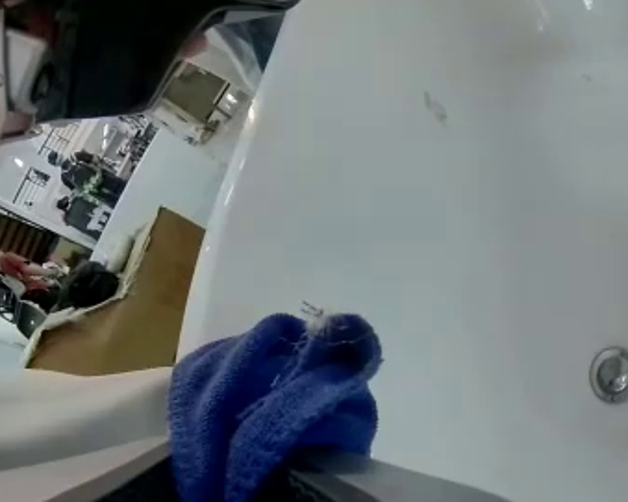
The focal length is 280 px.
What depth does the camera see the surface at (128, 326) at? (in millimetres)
657
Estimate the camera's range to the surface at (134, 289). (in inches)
27.2
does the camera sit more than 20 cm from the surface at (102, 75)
No.
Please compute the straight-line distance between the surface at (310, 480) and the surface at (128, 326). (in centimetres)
81.0
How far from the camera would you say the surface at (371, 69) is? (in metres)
0.371
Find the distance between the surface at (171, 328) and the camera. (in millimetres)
747
